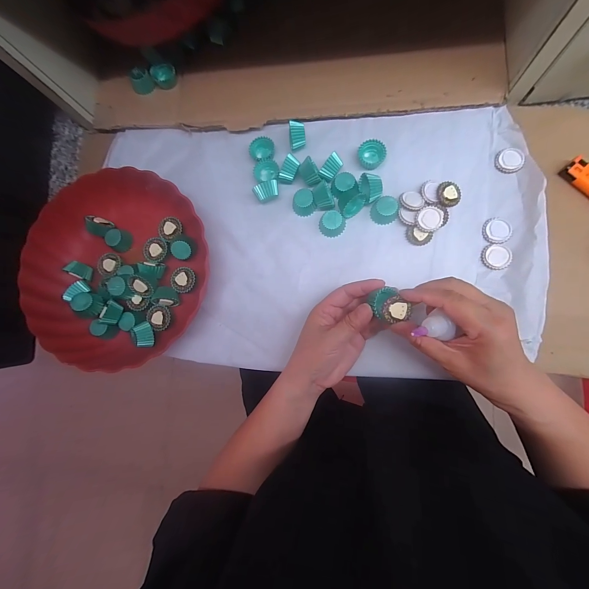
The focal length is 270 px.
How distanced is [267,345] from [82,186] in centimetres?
31.8

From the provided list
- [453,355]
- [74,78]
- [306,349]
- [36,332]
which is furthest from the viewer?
[74,78]

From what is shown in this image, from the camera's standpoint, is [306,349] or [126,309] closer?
[306,349]

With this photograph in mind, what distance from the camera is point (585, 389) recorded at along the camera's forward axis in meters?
0.809

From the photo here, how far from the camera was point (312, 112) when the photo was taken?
0.350 meters

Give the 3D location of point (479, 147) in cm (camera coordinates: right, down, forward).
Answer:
(21.6, -17.1, 31.2)

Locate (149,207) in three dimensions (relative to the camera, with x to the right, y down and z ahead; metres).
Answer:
(-0.199, -0.119, 0.368)

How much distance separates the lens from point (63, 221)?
359 millimetres

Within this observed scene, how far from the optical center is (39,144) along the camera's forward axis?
392 millimetres

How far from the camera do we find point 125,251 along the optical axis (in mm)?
369

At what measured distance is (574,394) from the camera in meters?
0.859

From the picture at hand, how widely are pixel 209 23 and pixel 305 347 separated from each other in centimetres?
43.6

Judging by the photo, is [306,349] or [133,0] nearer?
[306,349]

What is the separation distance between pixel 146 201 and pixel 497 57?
467mm

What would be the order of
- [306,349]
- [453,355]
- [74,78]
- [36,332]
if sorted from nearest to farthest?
[453,355], [306,349], [36,332], [74,78]

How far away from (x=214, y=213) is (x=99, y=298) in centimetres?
18.0

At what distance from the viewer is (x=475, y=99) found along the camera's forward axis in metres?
0.315

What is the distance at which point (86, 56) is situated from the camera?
0.364 m

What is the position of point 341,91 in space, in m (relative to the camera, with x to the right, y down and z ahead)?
(0.062, -0.266, 0.351)

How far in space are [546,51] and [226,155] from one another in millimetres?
357

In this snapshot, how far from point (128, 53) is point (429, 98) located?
15.60 inches

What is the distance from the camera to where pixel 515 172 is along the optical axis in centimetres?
30.2

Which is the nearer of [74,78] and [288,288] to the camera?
[288,288]
